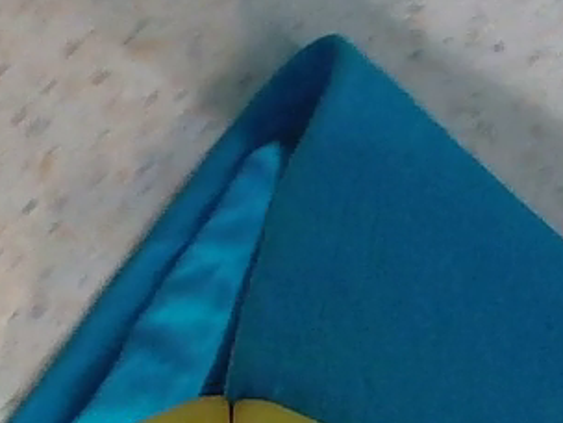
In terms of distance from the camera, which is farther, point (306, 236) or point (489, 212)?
point (489, 212)

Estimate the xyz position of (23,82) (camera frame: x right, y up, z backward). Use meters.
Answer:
(-0.053, 0.026, -0.143)

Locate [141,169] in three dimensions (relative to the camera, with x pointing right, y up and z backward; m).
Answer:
(-0.031, 0.009, -0.155)

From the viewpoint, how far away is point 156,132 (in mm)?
154

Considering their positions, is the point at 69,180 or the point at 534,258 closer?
the point at 69,180

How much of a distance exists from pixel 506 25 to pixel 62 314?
0.123m

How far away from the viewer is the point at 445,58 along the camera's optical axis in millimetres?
170

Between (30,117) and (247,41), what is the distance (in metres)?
0.049

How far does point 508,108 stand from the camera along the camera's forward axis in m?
0.179

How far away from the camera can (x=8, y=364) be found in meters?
0.157

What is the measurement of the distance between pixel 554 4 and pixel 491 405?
0.310 ft

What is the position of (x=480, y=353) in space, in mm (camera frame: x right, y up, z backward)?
(43, -31, -162)

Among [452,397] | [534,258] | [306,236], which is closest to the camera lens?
[306,236]

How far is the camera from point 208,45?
15.3 cm

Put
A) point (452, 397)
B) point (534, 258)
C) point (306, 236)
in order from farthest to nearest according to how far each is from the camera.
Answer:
1. point (534, 258)
2. point (452, 397)
3. point (306, 236)

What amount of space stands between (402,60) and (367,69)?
0.015 m

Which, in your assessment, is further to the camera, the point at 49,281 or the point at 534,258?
the point at 534,258

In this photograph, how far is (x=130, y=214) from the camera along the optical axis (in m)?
0.157

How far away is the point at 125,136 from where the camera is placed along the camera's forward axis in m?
0.152

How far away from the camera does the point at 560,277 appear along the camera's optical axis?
7.13 inches

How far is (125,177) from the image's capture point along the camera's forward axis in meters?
0.155

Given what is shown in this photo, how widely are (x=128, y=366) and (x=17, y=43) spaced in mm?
74
